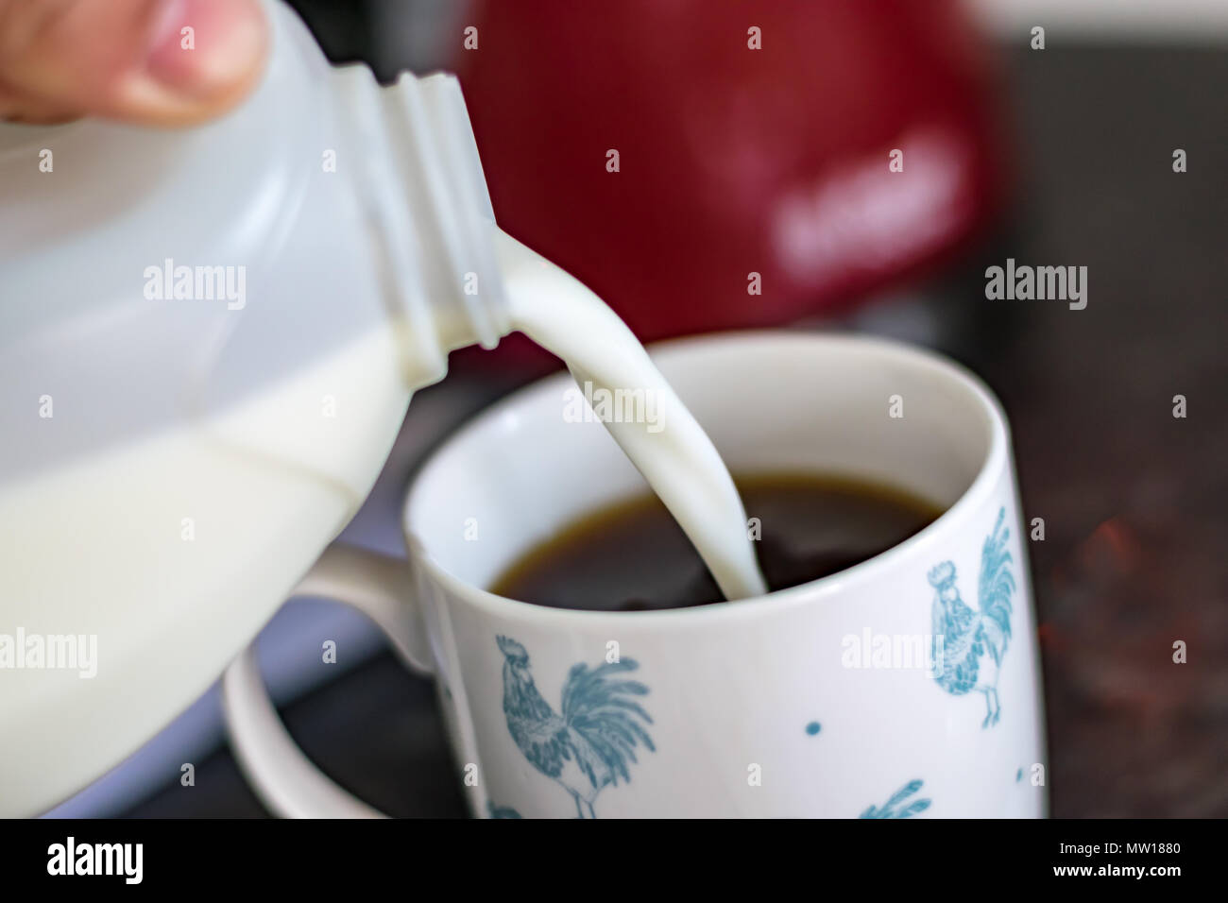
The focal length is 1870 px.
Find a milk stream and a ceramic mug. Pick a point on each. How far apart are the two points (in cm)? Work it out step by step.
Milk stream: at (646, 448), depth ≈ 26.0 cm
Ceramic mug: at (740, 670), depth ≈ 23.7 cm
Offset in the image plane ≈ 3.0 cm
Depth offset = 26.0 − 23.7 = 2.3 cm
Distance = √(offset in the image plane² + depth offset²) = √(3.0² + 2.3²) = 3.8 cm
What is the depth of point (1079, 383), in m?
0.36
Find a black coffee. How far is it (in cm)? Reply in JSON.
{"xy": [679, 574], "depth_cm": 30.7}
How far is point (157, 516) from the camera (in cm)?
21.7
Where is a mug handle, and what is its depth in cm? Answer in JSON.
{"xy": [259, 713], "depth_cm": 27.8}
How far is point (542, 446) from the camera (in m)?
0.31
